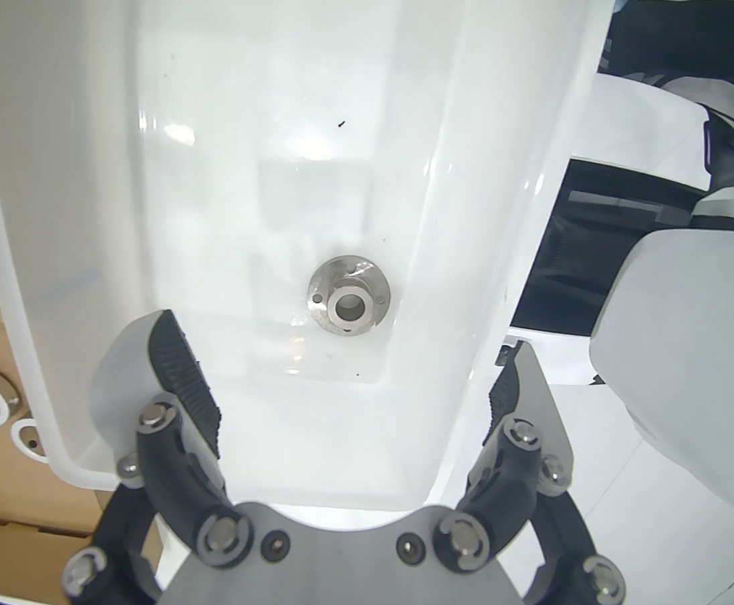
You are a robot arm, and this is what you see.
the single metal flange bushing near (349, 300) camera depth - 20.4 cm
depth of the surface at (283, 14) - 16.5 cm
the surface at (457, 34) depth from viewpoint - 18.0 cm
distance from camera to the surface at (399, 263) - 22.1 cm
farther of the surface at (67, 206) and the surface at (386, 338) - the surface at (386, 338)
estimated 3D distance, the surface at (457, 34) to the surface at (334, 119) - 8.0 cm
the surface at (334, 119) distance to camera - 18.6 cm
distance from camera to the surface at (190, 451) - 7.2 cm
